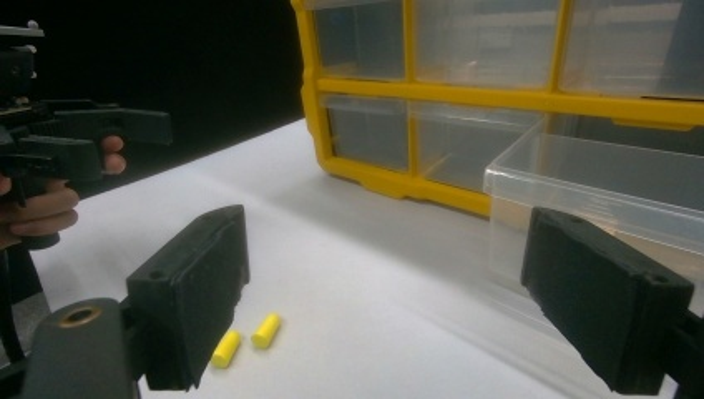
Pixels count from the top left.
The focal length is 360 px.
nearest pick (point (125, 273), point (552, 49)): Point (552, 49).
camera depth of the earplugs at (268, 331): 23.5 centimeters.
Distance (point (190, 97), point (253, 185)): 20.9 centimeters.
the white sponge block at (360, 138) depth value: Not in frame.
